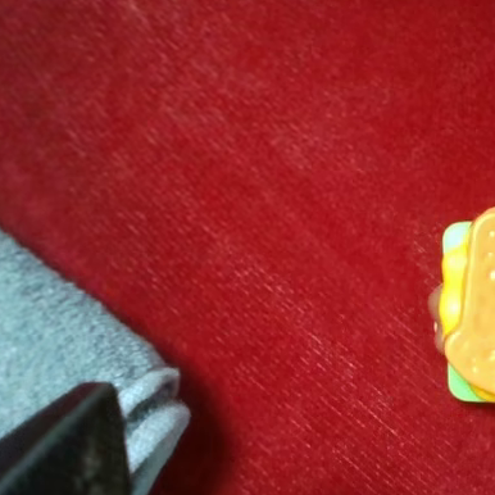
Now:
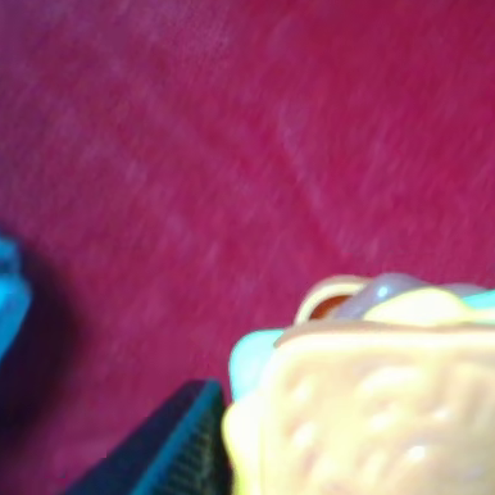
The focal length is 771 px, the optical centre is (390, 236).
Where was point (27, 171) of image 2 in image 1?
[185, 293]
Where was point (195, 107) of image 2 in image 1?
[338, 230]
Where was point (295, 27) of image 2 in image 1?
[430, 154]
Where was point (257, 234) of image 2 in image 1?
[394, 349]
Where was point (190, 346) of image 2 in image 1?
[331, 461]
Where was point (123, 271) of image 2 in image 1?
[270, 387]
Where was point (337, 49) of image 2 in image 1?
[470, 173]
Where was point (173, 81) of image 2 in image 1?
[318, 207]
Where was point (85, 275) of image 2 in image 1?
[234, 391]
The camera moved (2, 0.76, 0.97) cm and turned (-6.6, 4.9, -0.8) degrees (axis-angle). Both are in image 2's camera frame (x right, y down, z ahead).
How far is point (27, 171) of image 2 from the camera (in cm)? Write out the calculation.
Match in image 1: (185, 293)
Lens distortion: small
With the camera's turn undone = (185, 293) rotated by (6.6, -4.9, 0.8) degrees = (113, 201)
Disparity in x = 113 - 27 = 86 px
Pixels from centre = 113 - 390 = -277 px
Depth = (focal length × move right - pixels from centre × move ahead) / disparity = (771 × 2 - (-277) × 0.97) / 86 = (1542 - (-268.69)) / 86 = 1810.69 / 86 = 21.1 cm
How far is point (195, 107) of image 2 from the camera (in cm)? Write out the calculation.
Match in image 1: (338, 230)
Lens distortion: small
With the camera's turn undone = (338, 230) rotated by (6.6, -4.9, 0.8) degrees = (271, 139)
Disparity in x = 271 - 195 = 76 px
Pixels from centre = 271 - 390 = -119 px
Depth = (focal length × move right - pixels from centre × move ahead) / disparity = (771 × 2 - (-119) × 0.97) / 76 = (1542 - (-115.43)) / 76 = 1657.43 / 76 = 21.8 cm
